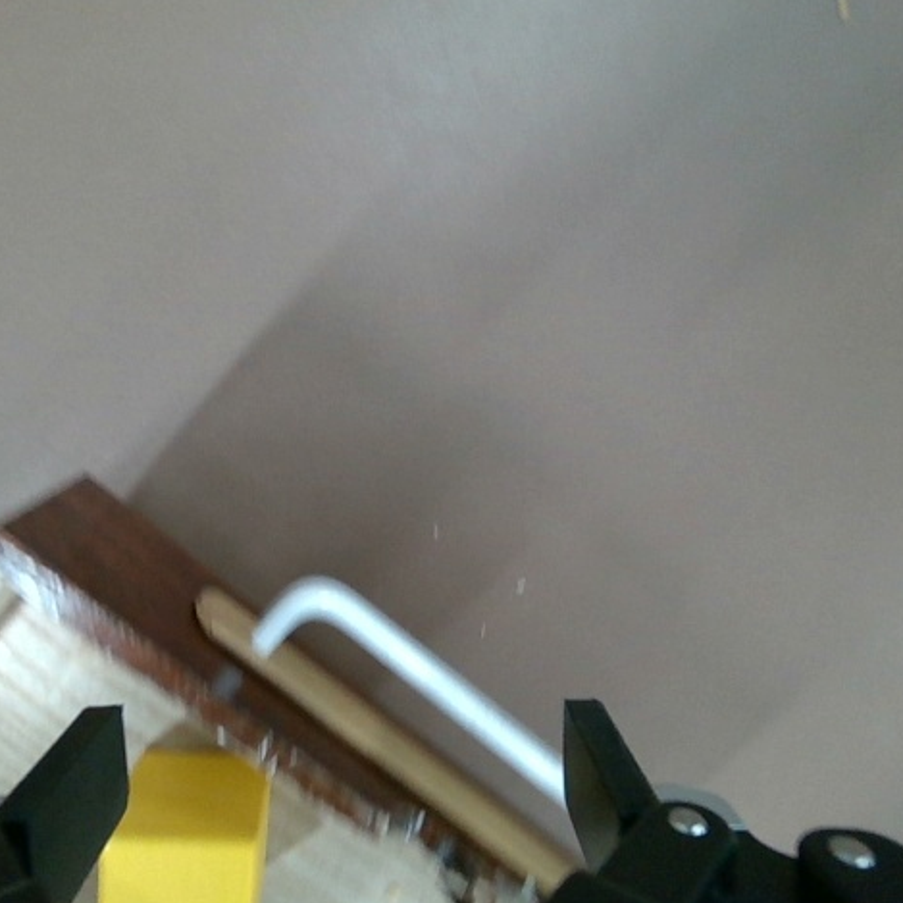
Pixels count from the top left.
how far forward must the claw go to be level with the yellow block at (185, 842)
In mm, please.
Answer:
59 millimetres along the approach axis.
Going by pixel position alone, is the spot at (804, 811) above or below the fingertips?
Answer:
The spot at (804, 811) appears below the fingertips in the frame.
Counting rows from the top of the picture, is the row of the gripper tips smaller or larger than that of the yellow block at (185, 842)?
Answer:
The row number is smaller for the gripper tips.
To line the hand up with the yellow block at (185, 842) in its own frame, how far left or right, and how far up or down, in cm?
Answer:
Go 5.3 centimetres left and 7.1 centimetres down.
